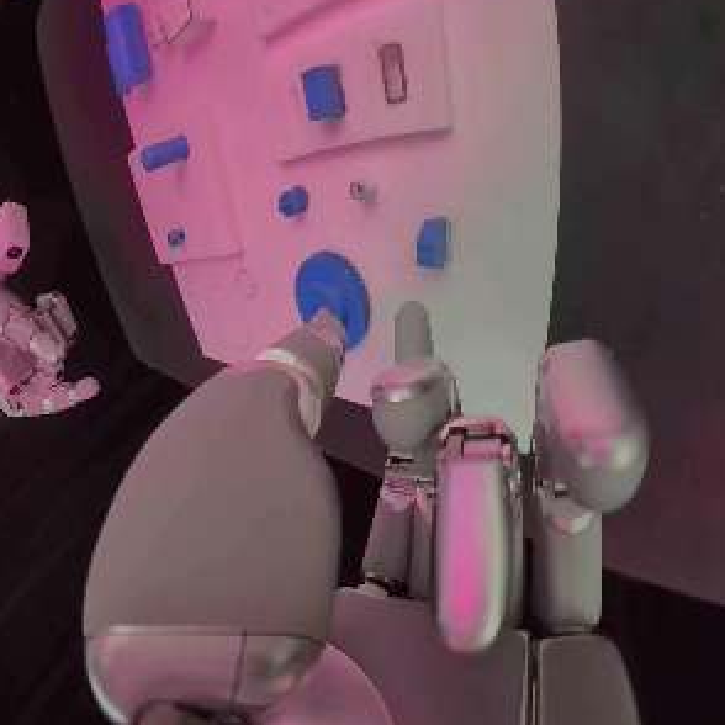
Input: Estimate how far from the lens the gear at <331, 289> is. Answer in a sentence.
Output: The gear at <331, 289> appears at a camera distance of 23.8 centimetres.
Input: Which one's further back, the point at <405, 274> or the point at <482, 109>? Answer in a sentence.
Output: Ranking the point at <405, 274> and the point at <482, 109> by depth, the farther comes out as the point at <405, 274>.
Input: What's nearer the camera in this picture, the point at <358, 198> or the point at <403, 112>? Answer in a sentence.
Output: Comparing the point at <358, 198> with the point at <403, 112>, the nearer to the camera is the point at <403, 112>.
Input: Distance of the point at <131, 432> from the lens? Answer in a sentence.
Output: From the viewpoint of this photo, the point at <131, 432> is 101.0 centimetres away.
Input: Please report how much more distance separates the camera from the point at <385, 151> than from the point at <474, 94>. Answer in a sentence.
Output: In this image, the point at <385, 151> is behind the point at <474, 94> by roughly 3.8 centimetres.
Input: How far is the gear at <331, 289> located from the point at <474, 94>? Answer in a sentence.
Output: From the gear at <331, 289> to the point at <474, 94> it is 13.6 centimetres.
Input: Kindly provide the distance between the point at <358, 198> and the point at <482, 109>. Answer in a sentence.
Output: The segment joining the point at <358, 198> and the point at <482, 109> has a length of 7.9 centimetres.
